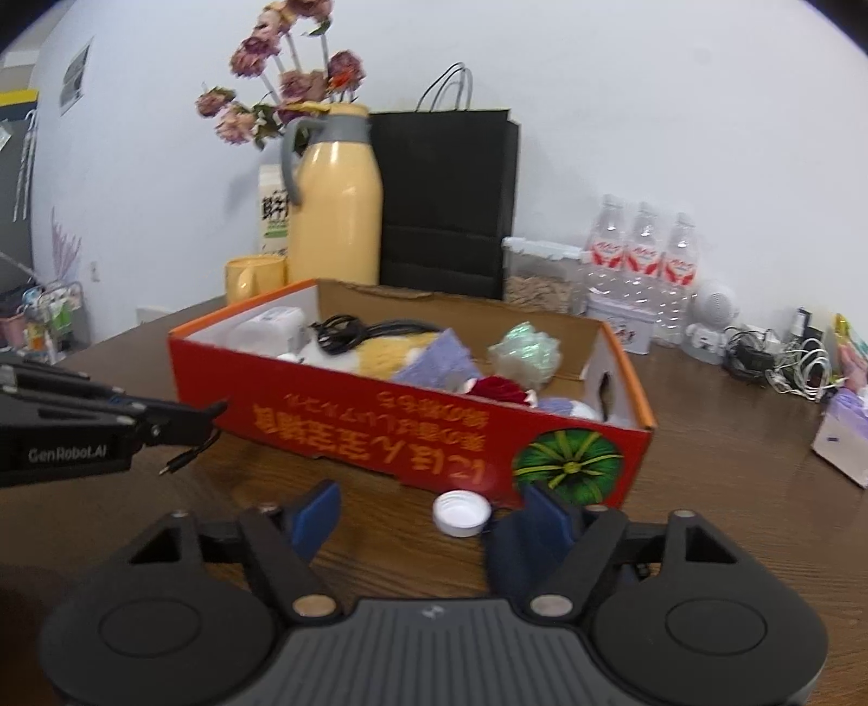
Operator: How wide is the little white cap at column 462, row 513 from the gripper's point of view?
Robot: 3.2 cm
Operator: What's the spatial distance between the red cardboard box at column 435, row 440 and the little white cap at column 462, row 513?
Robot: 4.3 cm
